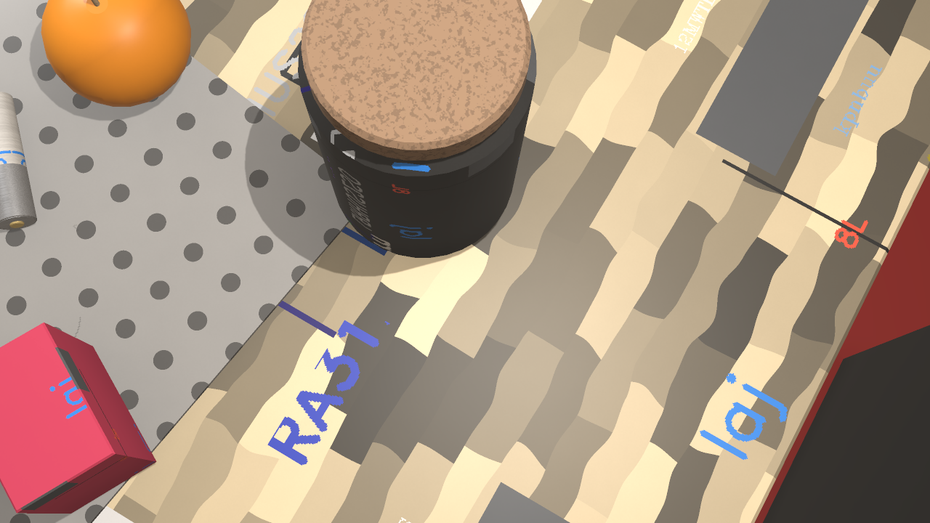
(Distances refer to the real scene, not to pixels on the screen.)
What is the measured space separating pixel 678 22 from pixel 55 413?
0.352 m

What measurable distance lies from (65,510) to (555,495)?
0.716 ft

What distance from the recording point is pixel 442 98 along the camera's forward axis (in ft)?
1.196

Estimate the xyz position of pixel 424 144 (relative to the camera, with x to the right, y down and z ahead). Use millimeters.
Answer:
(-14, -40, 361)

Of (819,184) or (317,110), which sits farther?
(819,184)

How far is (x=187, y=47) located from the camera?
494 millimetres

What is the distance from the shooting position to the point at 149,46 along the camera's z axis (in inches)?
18.56

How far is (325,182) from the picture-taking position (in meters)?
0.512

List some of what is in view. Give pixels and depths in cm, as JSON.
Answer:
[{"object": "box", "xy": [62, 425], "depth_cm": 41.9}]

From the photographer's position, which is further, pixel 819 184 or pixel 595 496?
pixel 819 184

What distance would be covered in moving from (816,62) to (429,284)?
0.230 m

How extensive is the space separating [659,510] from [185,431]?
0.728 ft

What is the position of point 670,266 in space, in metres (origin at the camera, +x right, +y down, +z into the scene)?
(0.100, 0.003, 0.508)

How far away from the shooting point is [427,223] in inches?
17.30

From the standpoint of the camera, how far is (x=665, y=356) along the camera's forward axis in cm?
49.8

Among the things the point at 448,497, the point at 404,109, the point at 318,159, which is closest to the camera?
the point at 404,109

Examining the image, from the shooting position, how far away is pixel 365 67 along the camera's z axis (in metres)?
0.367

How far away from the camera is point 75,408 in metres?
0.420
